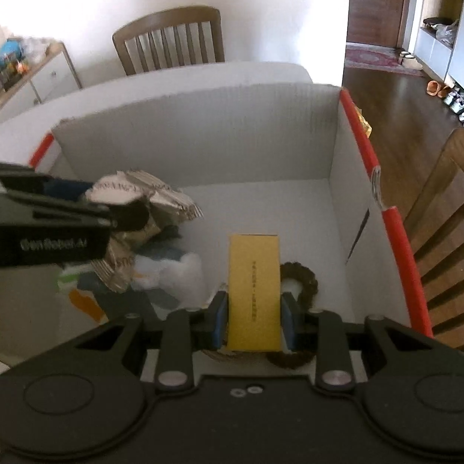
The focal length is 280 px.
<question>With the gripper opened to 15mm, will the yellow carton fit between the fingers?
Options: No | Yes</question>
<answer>No</answer>
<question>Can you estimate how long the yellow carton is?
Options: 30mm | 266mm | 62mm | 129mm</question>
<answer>62mm</answer>
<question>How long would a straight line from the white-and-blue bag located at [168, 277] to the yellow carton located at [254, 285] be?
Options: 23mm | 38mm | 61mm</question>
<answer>61mm</answer>
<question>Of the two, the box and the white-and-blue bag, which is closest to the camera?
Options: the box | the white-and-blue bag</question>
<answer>the white-and-blue bag</answer>
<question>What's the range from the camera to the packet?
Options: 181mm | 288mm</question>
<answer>181mm</answer>
